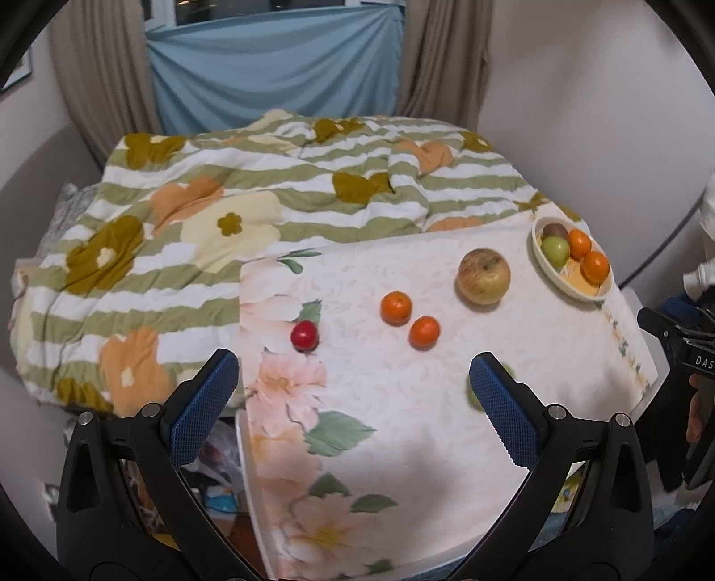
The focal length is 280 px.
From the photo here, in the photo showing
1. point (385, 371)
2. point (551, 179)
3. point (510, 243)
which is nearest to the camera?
point (385, 371)

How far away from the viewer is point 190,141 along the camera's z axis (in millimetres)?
740

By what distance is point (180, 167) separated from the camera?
696mm

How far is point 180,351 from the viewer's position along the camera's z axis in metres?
0.464

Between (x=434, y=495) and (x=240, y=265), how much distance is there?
591mm

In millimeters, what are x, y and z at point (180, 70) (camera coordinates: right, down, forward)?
(-873, -1012, 867)

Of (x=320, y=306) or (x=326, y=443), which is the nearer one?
(x=326, y=443)

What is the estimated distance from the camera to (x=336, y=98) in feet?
4.209

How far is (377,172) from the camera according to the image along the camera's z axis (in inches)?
33.22

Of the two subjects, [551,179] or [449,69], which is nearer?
[551,179]

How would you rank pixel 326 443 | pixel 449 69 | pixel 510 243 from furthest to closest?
pixel 449 69 → pixel 510 243 → pixel 326 443

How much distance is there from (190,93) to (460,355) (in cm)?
156.8

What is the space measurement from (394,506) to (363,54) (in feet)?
5.430

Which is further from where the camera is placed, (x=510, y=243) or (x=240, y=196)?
(x=240, y=196)

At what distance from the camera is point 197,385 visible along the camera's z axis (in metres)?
0.077

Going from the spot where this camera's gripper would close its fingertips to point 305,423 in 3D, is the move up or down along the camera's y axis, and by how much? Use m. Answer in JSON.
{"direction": "down", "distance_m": 0.118}

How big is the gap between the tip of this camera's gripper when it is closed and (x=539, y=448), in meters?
0.094

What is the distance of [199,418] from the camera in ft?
0.231

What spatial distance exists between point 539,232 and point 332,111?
1.316m

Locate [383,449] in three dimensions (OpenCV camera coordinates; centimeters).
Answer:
(2.8, 17.6, 23.5)

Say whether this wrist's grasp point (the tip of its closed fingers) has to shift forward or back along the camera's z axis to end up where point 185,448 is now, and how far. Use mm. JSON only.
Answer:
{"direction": "back", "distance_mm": 72}

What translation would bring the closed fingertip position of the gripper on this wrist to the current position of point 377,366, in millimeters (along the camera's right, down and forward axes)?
(24, 67, 162)

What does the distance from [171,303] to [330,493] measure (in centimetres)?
54.1

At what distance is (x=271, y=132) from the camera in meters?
0.978

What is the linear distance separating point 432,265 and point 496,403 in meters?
0.315

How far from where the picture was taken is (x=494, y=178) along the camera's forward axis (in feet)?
2.873

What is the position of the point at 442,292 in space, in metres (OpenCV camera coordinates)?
(0.116, 0.025, 0.356)
